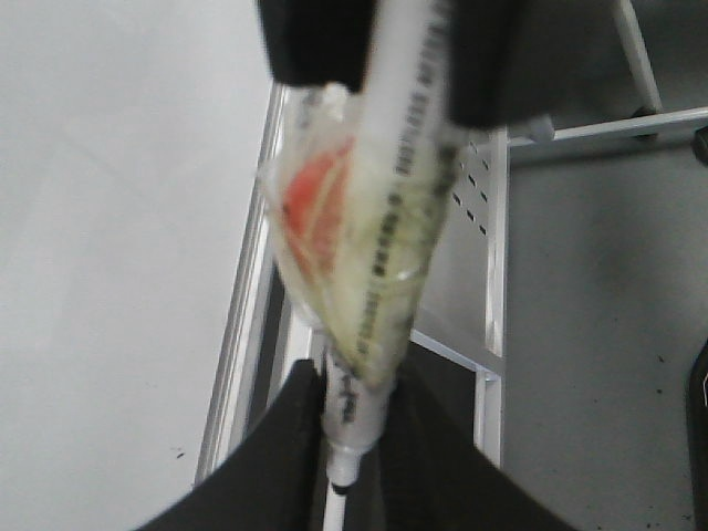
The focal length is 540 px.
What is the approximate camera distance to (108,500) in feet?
0.570

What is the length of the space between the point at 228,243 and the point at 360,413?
0.140m

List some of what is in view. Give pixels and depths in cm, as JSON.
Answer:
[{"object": "marker pen", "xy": [405, 143], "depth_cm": 7.5}]

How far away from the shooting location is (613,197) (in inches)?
36.69

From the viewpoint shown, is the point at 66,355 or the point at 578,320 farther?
the point at 578,320

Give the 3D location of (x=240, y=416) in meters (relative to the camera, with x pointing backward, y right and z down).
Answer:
(-0.225, -0.047, 0.071)

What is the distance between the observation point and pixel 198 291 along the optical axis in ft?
0.682

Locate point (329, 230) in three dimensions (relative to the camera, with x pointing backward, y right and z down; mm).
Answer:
(-86, -4, -2)

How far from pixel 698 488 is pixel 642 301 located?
0.273 meters

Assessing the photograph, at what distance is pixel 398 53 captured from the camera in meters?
0.070

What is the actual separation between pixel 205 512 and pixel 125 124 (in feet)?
0.490

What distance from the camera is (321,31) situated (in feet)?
0.218

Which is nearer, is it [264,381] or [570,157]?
[264,381]

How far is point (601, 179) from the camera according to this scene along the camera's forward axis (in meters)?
0.949

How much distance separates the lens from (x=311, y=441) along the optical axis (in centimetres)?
8.3

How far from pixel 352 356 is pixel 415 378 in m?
0.016

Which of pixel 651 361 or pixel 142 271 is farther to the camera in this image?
pixel 651 361

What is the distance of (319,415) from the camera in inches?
3.65
